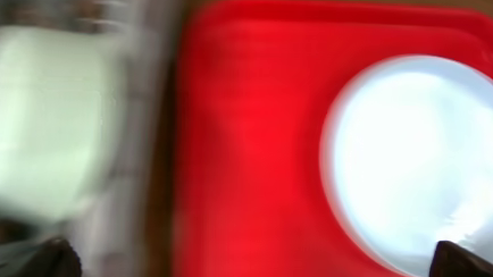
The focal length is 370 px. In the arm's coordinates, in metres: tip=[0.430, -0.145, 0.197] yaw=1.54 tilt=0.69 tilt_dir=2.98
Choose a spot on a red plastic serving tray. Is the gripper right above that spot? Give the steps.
Red plastic serving tray: pixel (275, 275)
Where the gripper would land: (226, 229)
Gap right in the picture ≈ 0.039 m
Gap up in the picture ≈ -0.035 m
Picture right, in the arm's axes = (cos(yaw), sin(yaw)) = (cos(1.54), sin(1.54)) = (0.031, 1.000)
Picture up, in the arm's axes = (-sin(yaw), cos(yaw)) = (-1.000, 0.031)
Move = gap right · picture right + gap up · picture up = 0.039 · (0.031, 1.000) + (-0.035) · (-1.000, 0.031) = (0.036, 0.038) m
Target = tip + move = (0.430, -0.145) + (0.036, 0.038) = (0.466, -0.107) m
Distance to move = √(0.036² + 0.038²) = 0.052 m
Lined up (within 0.02 m)? 0.052 ≥ 0.02, so no
